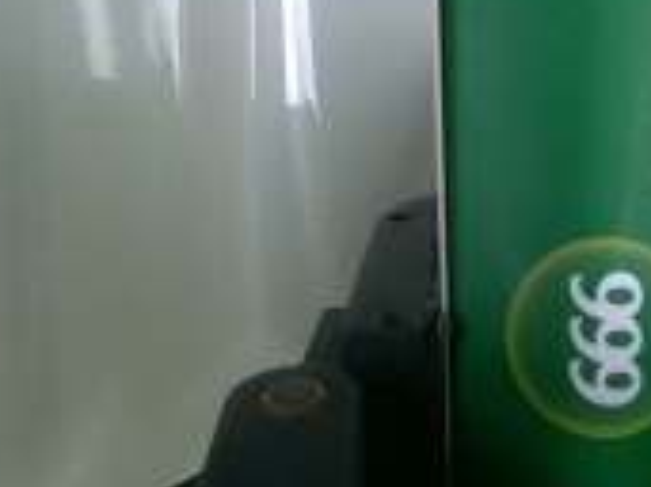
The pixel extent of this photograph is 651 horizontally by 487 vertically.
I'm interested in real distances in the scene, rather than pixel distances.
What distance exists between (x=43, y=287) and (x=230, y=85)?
7.6cm

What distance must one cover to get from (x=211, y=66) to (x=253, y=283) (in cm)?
6.0

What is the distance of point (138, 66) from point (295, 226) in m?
0.059

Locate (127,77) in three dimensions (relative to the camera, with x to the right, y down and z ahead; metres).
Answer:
(-0.051, -0.045, 0.236)

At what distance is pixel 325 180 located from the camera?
9.11 inches

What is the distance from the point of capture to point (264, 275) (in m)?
0.238

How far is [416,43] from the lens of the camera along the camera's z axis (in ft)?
0.732

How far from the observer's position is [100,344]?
0.809 feet

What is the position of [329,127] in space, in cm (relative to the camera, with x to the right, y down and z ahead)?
(0.2, -3.2, 22.9)

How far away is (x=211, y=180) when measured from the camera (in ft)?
0.775

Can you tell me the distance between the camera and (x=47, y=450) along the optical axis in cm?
25.3

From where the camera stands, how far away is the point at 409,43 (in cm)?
22.3

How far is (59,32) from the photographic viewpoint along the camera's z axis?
237 mm

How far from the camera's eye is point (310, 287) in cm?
23.6

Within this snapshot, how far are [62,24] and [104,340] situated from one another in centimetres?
8.6

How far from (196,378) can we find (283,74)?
3.48 inches

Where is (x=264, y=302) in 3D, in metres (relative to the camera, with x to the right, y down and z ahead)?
(-0.016, 0.016, 0.239)
